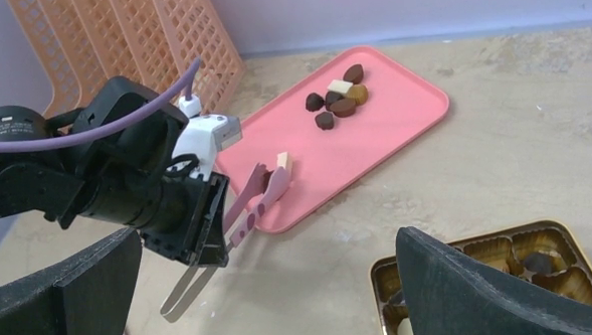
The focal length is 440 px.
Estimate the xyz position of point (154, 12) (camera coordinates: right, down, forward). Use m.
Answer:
(-0.223, -0.242, 0.683)

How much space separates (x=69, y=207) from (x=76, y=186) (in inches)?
0.81

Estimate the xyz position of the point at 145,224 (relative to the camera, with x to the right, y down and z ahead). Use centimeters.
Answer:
(-14.0, 5.3, 39.4)

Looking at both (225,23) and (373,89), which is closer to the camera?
(373,89)

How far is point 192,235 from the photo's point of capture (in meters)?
0.421

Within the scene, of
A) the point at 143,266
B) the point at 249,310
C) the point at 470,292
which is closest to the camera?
the point at 470,292

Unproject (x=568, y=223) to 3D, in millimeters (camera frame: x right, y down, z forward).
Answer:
(272, 57, 446)

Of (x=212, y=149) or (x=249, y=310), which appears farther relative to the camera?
(x=249, y=310)

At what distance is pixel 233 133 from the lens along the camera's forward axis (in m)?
0.451

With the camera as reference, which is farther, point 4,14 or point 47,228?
point 4,14

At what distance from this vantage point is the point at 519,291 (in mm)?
90

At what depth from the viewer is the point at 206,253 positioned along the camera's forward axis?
1.508 ft

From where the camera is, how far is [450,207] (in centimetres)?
49.9

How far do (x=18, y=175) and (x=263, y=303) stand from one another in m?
0.304

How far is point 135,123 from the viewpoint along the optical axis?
33.2 centimetres

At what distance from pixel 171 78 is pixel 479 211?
1.685 feet

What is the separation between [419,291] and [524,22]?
25.26 inches

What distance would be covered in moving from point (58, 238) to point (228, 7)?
1.603 ft

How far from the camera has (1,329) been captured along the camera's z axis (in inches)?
2.72

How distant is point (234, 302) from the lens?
20.23 inches

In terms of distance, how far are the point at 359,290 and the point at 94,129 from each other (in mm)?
313

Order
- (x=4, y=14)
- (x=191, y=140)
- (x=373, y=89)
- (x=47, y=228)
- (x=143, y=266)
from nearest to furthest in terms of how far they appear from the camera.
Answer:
(x=191, y=140) → (x=143, y=266) → (x=373, y=89) → (x=47, y=228) → (x=4, y=14)

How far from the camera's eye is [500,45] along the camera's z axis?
625mm
